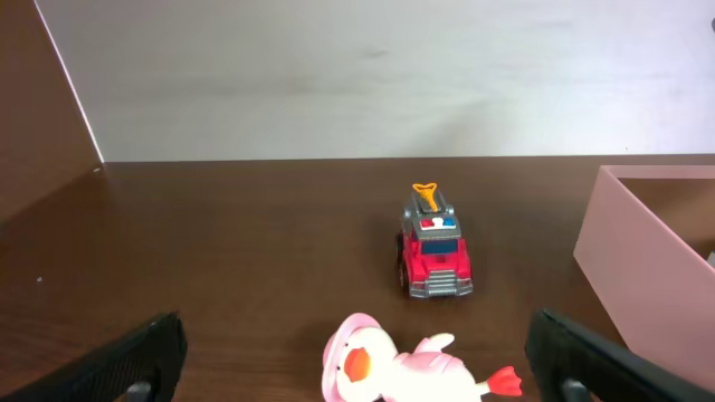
[INFO] fingers to the truck forward along the gripper's axis: 0.200 m
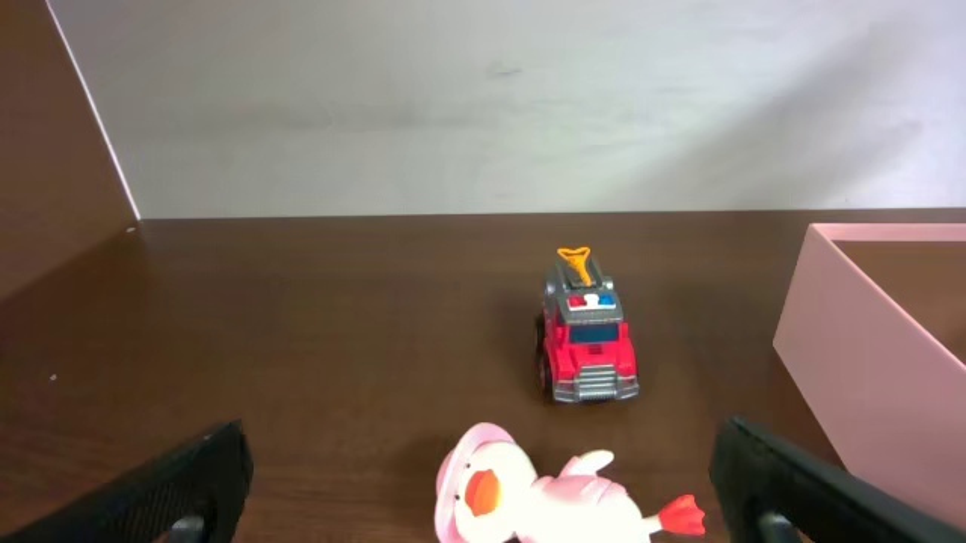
[INFO] fingers to the truck forward along the gripper's axis: 0.200 m
